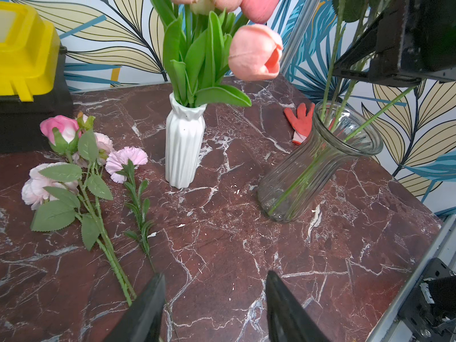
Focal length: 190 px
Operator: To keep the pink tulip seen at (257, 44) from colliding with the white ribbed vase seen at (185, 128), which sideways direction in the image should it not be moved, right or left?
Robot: left
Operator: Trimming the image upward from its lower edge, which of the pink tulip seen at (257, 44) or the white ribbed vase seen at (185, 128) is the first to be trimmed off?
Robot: the white ribbed vase
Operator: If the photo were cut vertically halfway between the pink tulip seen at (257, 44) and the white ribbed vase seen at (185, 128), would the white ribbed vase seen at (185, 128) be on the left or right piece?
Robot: left
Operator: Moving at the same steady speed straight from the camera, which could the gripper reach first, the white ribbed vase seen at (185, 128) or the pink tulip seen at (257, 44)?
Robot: the pink tulip
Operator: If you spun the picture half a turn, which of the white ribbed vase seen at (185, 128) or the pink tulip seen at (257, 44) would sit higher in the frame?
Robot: the white ribbed vase
